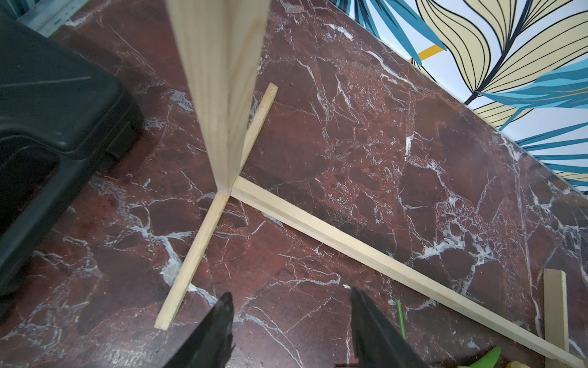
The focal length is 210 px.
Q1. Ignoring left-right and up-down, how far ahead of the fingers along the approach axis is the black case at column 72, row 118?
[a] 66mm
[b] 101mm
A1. b

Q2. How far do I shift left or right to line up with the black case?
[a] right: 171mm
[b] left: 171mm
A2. b

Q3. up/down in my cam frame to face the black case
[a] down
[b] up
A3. b

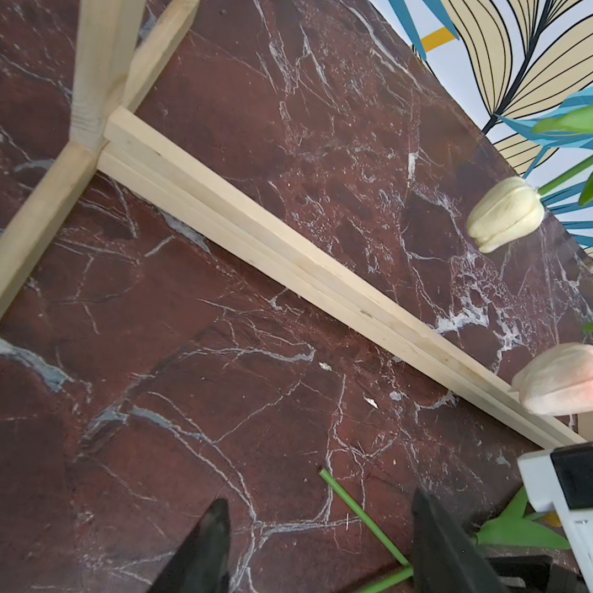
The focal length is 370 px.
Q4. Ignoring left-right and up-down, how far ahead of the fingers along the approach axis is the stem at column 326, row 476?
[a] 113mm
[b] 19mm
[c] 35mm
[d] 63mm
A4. a

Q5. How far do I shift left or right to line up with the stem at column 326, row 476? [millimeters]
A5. right: 2mm

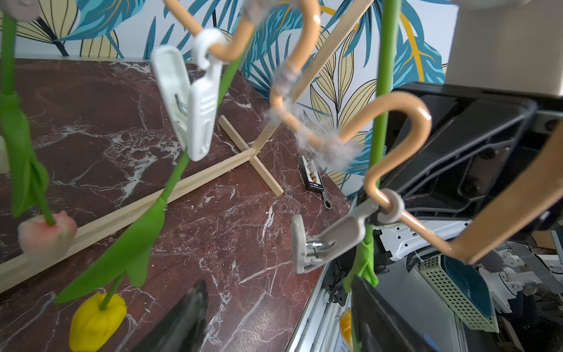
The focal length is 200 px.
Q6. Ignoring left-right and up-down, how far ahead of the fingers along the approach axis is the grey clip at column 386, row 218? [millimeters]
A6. 15mm

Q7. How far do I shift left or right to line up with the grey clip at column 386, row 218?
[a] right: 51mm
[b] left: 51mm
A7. a

